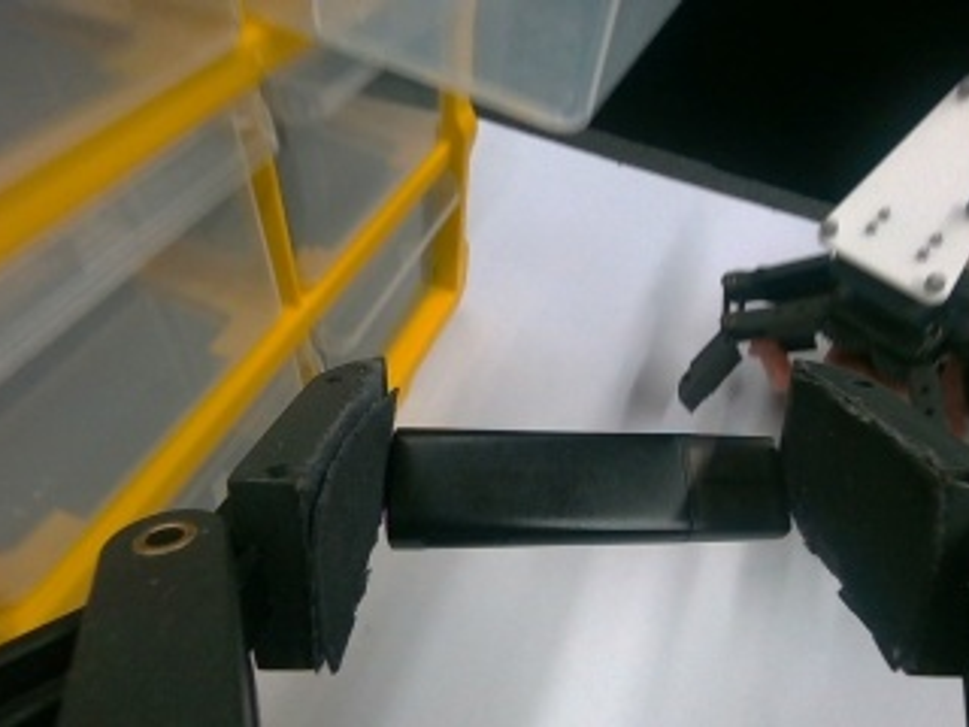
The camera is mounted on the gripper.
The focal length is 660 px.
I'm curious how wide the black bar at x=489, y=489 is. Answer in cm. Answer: 1.4cm
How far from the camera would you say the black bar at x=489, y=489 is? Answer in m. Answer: 0.086m
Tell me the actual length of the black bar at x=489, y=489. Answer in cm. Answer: 5.3cm
